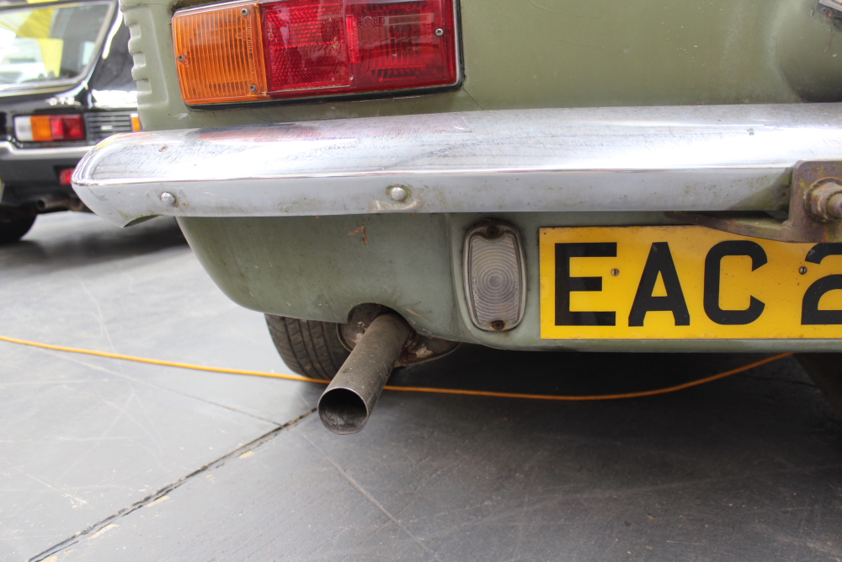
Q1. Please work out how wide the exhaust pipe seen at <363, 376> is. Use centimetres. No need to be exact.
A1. 5 cm.

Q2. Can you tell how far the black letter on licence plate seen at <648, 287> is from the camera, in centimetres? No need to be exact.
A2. 77 cm.

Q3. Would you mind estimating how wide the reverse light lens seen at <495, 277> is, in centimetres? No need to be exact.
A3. 6 cm.

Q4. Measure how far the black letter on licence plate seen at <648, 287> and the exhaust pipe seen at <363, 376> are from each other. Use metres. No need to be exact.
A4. 0.29 m.

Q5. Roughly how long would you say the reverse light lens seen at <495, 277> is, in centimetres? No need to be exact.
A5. 11 cm.

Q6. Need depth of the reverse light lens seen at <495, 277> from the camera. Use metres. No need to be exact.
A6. 0.79 m.

